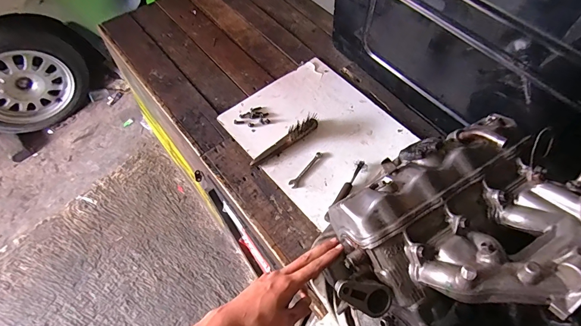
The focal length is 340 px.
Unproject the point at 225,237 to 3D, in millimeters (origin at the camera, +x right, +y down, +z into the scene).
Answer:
(-269, 306, 1388)

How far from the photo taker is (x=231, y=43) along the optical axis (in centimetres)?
105.0

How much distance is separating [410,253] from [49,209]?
5.494 ft

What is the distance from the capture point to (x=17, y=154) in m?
1.659

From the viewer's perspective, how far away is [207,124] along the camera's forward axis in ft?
2.923

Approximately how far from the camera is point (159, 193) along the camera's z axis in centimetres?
149.2

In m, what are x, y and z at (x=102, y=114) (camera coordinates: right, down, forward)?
(-1.020, -0.264, 1.826)

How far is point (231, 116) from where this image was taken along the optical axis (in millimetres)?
892

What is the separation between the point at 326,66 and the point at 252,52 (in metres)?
0.234

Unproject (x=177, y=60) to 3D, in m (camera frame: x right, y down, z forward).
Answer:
(-0.337, -0.305, 1.004)

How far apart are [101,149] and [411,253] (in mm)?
1716

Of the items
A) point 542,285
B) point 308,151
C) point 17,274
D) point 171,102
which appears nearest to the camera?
point 542,285

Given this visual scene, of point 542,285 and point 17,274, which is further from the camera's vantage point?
point 17,274

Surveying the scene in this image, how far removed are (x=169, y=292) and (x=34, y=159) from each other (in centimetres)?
103.9

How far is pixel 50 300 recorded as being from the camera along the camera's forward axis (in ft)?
4.054

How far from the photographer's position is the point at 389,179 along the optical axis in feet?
1.567

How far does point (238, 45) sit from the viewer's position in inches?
41.24

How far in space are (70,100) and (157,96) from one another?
1.172 metres

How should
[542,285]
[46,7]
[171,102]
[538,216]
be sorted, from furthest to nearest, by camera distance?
[46,7], [171,102], [538,216], [542,285]

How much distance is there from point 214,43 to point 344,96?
0.443 m

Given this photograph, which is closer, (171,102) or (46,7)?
(171,102)

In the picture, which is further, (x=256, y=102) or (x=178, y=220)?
(x=178, y=220)

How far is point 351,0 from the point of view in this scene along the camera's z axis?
867mm
